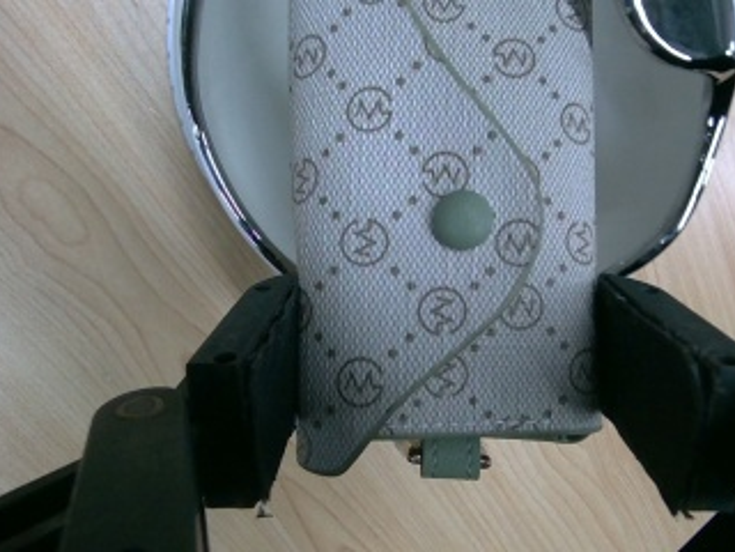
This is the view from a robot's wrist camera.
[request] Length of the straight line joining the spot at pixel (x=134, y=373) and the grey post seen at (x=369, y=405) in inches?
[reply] I can't see the grey post here.
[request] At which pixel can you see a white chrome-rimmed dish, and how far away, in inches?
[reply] (x=221, y=173), 4.7 in
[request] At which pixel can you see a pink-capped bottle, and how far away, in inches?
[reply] I can't see the pink-capped bottle here.
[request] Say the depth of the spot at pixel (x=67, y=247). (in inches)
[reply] Around 6.9 in.
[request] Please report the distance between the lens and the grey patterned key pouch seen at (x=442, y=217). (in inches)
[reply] The depth is 3.1 in.
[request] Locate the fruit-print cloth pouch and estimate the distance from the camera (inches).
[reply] I can't see the fruit-print cloth pouch here.
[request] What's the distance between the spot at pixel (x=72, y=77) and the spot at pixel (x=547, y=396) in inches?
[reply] Around 6.7 in.
